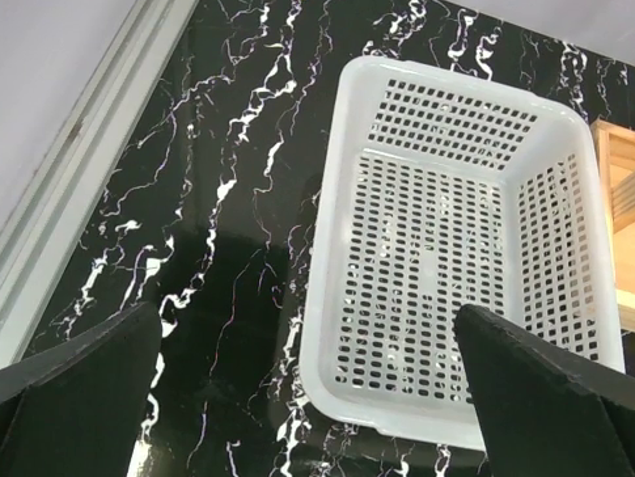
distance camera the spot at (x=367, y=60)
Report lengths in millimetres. Approx. 500 mm
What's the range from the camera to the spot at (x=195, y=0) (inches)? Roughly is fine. Approx. 25 in
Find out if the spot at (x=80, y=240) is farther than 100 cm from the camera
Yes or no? No
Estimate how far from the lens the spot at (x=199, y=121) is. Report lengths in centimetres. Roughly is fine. Approx. 56 cm
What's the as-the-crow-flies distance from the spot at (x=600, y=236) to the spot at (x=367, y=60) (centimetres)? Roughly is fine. Approx. 27 cm
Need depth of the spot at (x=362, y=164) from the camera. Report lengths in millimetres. Approx. 573 mm
